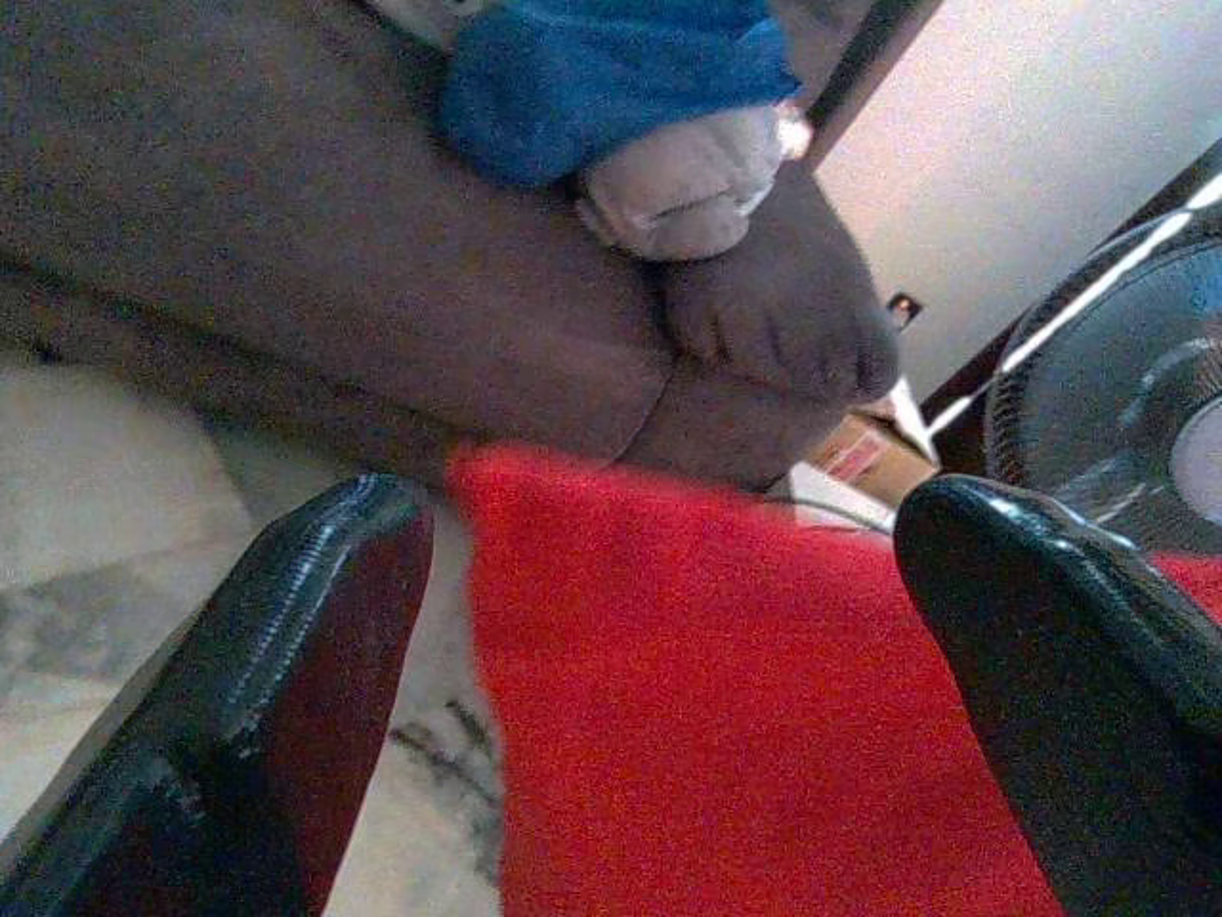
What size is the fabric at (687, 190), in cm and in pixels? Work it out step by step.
True size ≈ 21.0 cm
Endpoints: (582, 216), (775, 170)
Size in the image = sqrt((775 - 582)^2 + (216 - 170)^2) = 198 px
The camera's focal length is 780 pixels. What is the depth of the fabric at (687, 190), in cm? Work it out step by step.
Depth = focal length * true size / size in the image = 780 * 21.0 / 198 = 82.7 cm
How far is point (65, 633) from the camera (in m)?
0.71
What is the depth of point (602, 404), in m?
0.83
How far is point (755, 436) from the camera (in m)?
0.88
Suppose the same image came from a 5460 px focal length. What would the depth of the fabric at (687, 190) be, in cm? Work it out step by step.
Depth = focal length * true size / size in the image = 5460 * 21.0 / 198 = 579.1 cm
